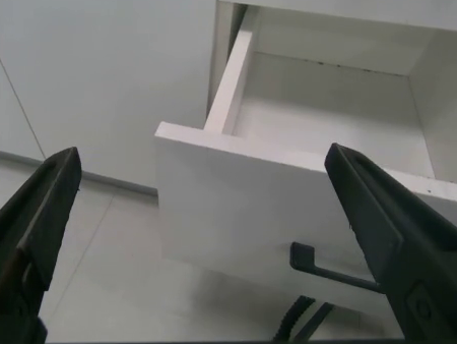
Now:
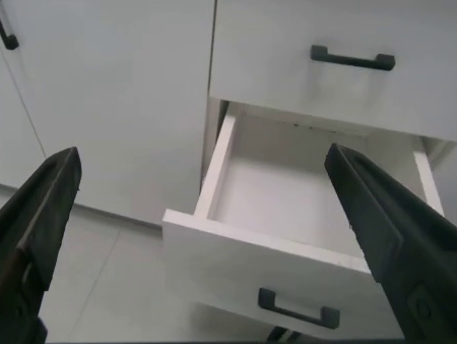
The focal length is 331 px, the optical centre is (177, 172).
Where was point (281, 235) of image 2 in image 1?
hidden
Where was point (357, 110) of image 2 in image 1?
[423, 4]
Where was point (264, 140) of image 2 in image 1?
[283, 80]
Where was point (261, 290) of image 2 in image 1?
[294, 245]
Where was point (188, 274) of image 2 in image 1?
[191, 226]
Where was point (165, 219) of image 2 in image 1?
[157, 135]
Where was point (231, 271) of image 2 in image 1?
[252, 217]
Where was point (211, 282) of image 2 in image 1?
[223, 237]
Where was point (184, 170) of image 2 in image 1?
[186, 113]
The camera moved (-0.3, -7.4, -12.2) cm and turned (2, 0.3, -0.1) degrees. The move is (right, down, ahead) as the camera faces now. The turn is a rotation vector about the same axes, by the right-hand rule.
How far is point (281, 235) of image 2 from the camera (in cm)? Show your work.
In image 1: hidden, so can't triangulate
Estimated depth ≈ 56.0 cm
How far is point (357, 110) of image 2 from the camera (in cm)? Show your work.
In image 1: (423, 4)
Lens distortion: too large to triangulate
Estimated depth ≈ 46.7 cm
